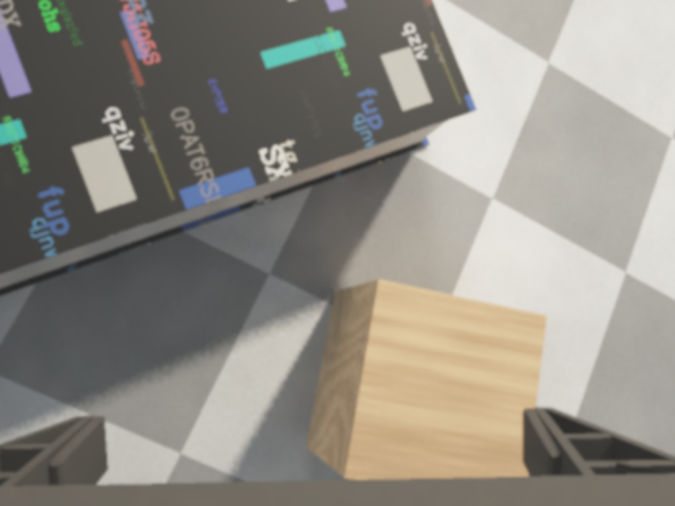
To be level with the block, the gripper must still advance 0.8 cm.
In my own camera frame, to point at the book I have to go up.
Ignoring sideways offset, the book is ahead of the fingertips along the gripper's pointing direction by 1.4 cm.
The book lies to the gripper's left.
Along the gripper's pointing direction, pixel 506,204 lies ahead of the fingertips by 6.4 cm.
